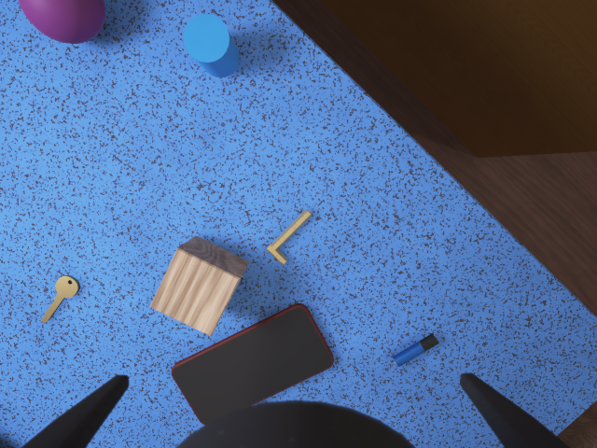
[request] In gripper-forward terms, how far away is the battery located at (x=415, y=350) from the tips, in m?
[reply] About 0.208 metres.
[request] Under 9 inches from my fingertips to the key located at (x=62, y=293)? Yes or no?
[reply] no
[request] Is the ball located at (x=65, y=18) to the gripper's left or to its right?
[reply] Left for the ball located at (x=65, y=18).
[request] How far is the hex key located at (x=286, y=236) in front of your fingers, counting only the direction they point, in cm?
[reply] Around 21.4 centimetres forward.
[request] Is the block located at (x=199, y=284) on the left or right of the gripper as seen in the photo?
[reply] From what I can see, left.
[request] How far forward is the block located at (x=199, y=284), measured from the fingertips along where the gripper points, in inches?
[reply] The block located at (x=199, y=284) is 6.6 inches ahead.
